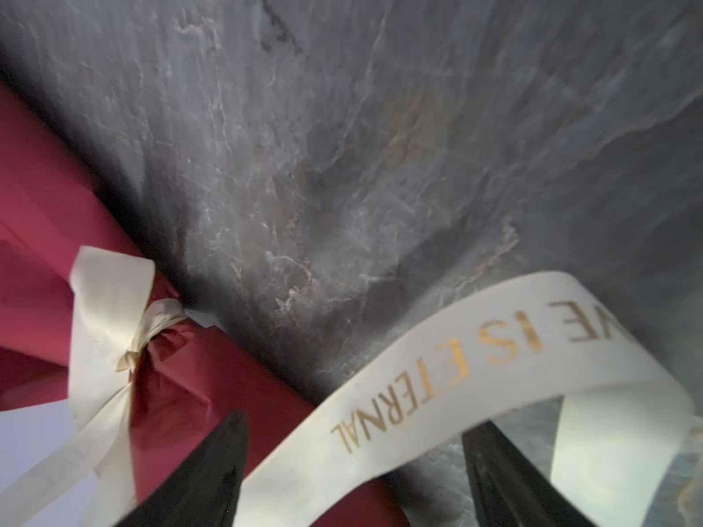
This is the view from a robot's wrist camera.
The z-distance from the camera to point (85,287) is 13 cm.
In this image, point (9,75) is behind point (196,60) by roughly 10 cm.
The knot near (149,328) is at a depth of 16 cm.
